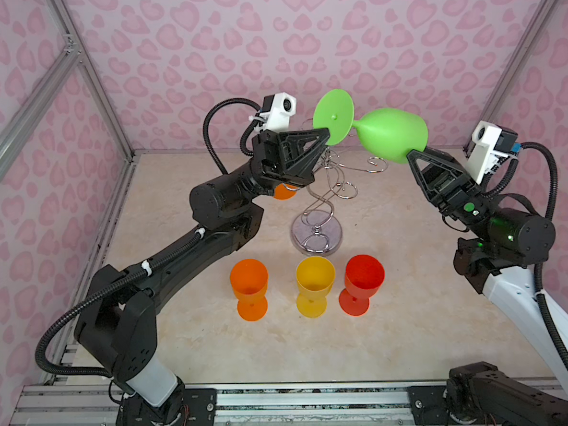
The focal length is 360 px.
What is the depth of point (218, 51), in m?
0.990
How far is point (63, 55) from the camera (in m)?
0.902
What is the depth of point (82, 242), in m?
1.014
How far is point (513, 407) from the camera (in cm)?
54.7
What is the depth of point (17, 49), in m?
0.768
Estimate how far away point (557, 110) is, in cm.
89.6
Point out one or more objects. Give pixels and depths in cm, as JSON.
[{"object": "red plastic wine glass", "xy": [364, 274], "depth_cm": 79.1}, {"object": "yellow plastic wine glass", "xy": [315, 278], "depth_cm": 83.0}, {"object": "aluminium base rail", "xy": [325, 417], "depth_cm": 73.9}]
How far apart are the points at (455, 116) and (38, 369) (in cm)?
121.3
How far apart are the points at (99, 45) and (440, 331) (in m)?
1.134
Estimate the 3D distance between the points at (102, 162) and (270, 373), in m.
0.793
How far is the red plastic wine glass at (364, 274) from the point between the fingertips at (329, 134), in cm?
42.2
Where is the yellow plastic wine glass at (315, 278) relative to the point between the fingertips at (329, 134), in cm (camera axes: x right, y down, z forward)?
1.3, 29.0, 34.1
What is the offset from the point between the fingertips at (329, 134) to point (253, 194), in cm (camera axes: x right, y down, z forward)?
-11.0, 8.5, 7.8
